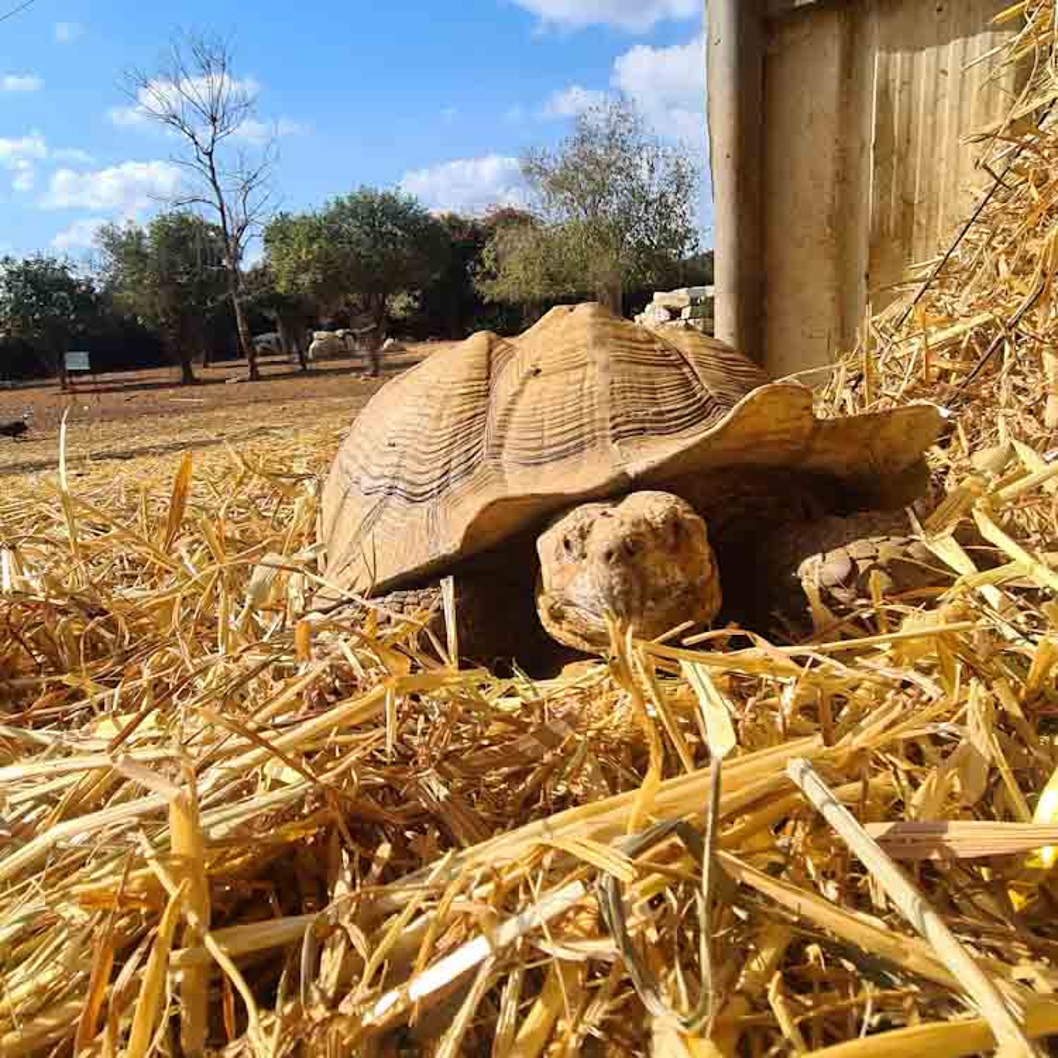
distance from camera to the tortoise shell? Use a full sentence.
The tortoise shell has a depth from the camera of 78 cm.
